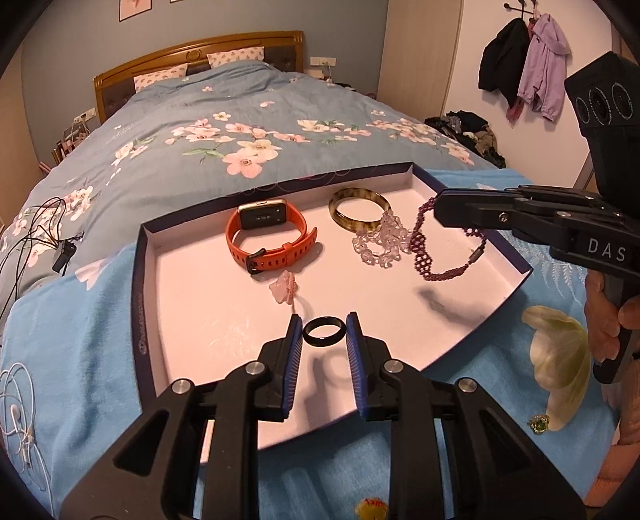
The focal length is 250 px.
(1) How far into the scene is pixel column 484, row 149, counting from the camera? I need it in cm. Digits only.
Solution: 121.9
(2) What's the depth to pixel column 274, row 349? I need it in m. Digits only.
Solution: 0.092
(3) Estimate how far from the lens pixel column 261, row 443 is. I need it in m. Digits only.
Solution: 0.103
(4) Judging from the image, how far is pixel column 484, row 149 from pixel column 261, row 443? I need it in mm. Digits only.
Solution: 1743
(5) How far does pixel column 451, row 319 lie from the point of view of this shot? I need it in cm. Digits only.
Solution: 16.3
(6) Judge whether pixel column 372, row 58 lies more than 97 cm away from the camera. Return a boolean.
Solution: true
